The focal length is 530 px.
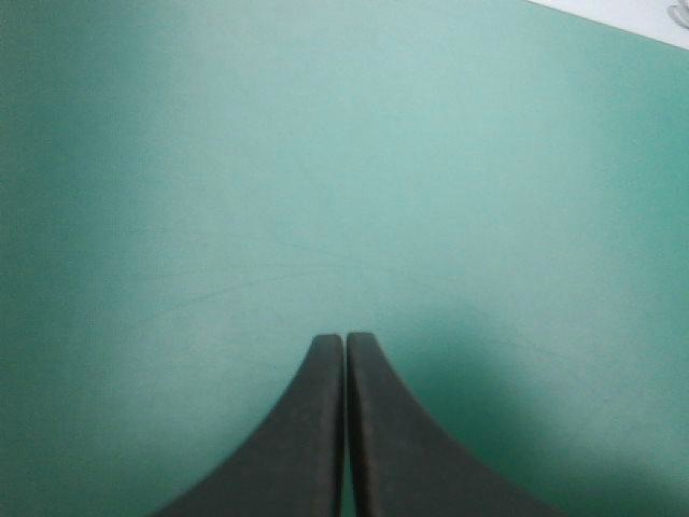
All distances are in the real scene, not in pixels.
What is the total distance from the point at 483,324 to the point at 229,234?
7.59 inches

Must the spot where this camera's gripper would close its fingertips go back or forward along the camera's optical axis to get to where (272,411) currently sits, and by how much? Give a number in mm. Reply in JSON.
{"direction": "back", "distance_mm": 35}

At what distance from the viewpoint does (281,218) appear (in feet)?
1.18

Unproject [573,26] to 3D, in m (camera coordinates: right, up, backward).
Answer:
(0.245, 0.217, -0.568)

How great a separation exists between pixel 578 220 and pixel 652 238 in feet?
0.27

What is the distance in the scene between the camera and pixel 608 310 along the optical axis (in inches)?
17.07

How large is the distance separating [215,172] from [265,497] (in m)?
0.31

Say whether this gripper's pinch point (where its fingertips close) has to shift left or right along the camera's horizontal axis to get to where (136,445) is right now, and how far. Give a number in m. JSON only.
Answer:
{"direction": "left", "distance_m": 0.107}

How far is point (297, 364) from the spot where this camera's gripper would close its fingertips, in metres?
0.21

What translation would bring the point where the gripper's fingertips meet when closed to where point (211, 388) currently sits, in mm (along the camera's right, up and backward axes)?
(-75, -57, -182)

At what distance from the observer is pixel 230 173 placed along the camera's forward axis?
0.36 meters

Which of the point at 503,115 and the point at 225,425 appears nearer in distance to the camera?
the point at 225,425

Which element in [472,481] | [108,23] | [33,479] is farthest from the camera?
[108,23]

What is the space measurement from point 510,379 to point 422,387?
0.07 meters

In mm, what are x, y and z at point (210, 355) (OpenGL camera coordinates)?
(-75, -72, -308)

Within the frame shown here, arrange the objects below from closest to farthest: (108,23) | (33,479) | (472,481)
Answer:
(472,481)
(33,479)
(108,23)

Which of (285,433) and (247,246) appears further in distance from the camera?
(247,246)

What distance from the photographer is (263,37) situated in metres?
0.41

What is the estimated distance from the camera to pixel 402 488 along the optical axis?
63 mm

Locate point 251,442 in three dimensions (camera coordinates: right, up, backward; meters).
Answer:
(-0.013, -0.030, -0.076)

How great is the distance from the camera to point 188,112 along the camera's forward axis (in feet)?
1.19

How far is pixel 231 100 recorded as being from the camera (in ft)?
1.24

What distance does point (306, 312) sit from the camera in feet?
1.12

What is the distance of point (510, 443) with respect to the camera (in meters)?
0.36

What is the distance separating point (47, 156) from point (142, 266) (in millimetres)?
86

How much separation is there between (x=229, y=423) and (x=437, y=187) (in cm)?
23.2
